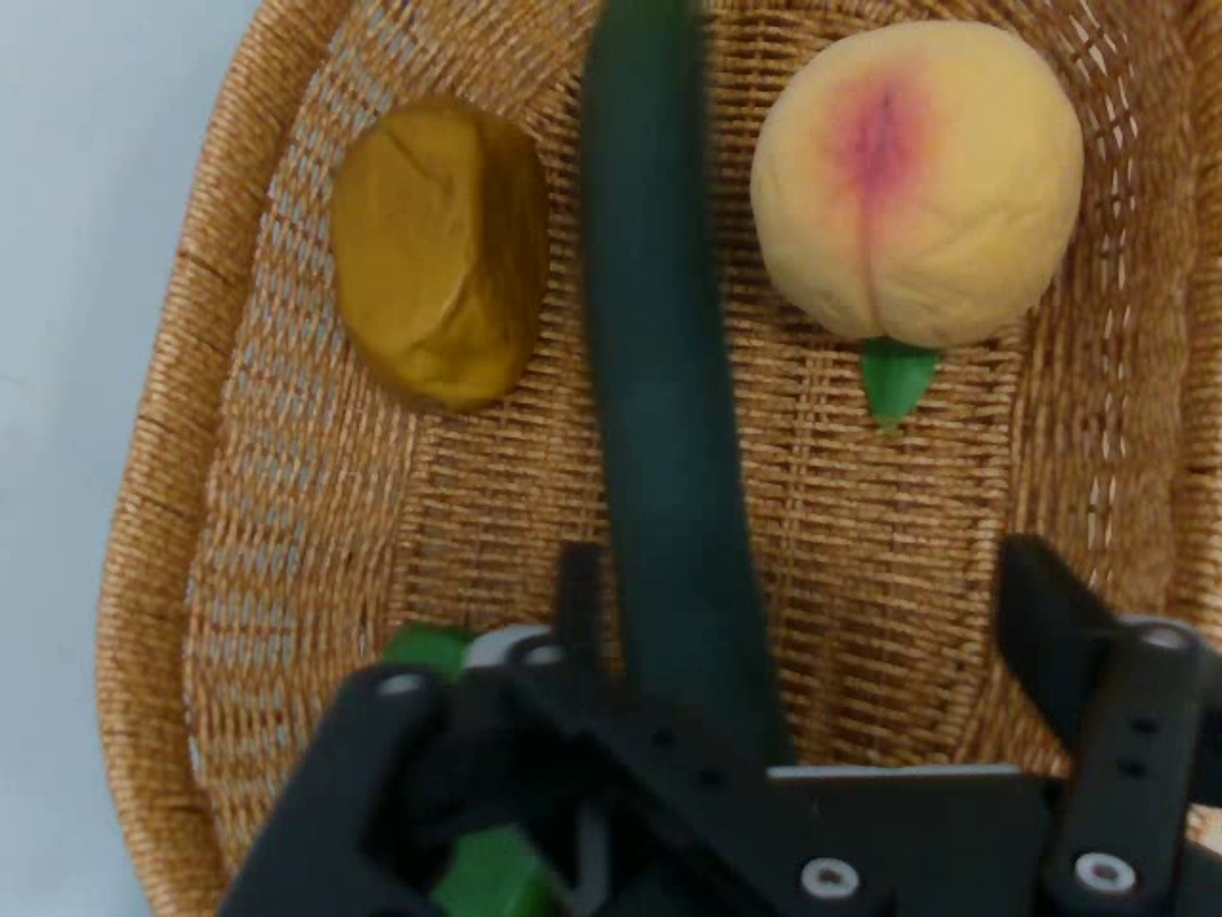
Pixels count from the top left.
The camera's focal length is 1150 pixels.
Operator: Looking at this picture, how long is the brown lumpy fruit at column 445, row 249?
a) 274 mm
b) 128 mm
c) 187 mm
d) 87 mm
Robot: d)
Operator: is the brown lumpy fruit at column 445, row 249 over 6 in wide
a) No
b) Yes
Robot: a)
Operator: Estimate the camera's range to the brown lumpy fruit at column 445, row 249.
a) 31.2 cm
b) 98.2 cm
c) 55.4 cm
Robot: a)
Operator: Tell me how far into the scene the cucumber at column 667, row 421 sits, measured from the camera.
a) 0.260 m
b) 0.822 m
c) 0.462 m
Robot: a)
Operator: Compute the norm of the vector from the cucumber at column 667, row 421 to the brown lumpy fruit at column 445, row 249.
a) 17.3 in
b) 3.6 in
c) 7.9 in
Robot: b)
